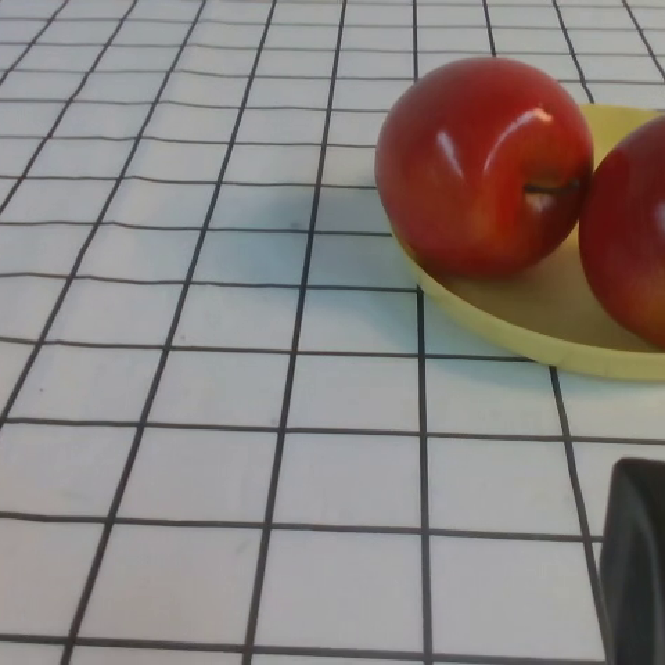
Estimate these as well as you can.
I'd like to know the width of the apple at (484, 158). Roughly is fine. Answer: The apple at (484, 158): about 80 mm.
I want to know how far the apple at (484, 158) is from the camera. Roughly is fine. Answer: 293 mm.
